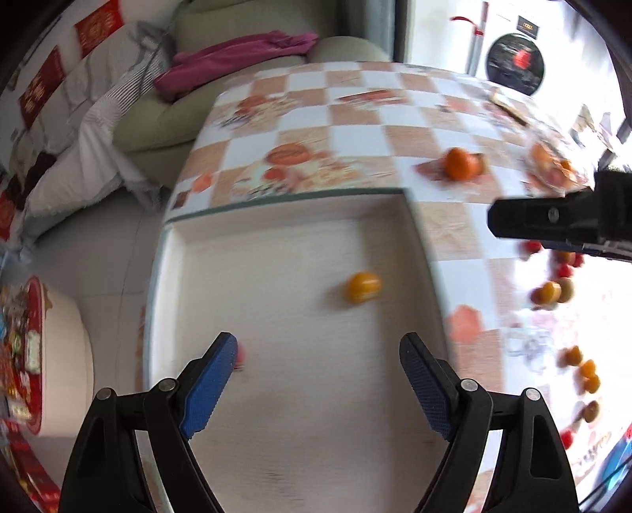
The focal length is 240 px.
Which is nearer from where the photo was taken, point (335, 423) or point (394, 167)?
point (335, 423)

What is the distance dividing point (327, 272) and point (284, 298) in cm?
3.8

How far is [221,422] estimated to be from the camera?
0.479 feet

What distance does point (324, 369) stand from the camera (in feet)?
0.522

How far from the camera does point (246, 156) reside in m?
0.258

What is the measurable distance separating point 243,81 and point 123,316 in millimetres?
1021

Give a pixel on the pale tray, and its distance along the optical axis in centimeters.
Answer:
(189, 253), 20.8 centimeters

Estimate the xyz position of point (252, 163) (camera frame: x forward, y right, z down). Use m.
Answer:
(0.251, -0.075, -0.119)

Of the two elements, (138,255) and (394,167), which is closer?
(394,167)

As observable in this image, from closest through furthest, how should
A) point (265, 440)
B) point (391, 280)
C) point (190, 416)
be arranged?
point (190, 416) < point (265, 440) < point (391, 280)

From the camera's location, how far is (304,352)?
0.165m

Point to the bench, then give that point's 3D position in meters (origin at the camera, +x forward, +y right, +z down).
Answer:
(356, 134), at (0.258, 0.045, -0.162)

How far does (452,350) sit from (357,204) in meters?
0.132

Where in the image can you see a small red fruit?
(240, 353)

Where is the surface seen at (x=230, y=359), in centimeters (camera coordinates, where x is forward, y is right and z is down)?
(10.3, -4.1, 4.2)

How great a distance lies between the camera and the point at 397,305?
173 mm

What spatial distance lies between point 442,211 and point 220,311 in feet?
0.713

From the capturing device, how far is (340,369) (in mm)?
158

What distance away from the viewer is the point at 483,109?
284 mm

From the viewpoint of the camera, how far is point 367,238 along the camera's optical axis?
199 millimetres

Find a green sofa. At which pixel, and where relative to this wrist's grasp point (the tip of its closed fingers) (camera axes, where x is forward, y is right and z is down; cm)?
[197,106], offset (42.6, -37.1, -53.4)

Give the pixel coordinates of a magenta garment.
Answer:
(237, 55)
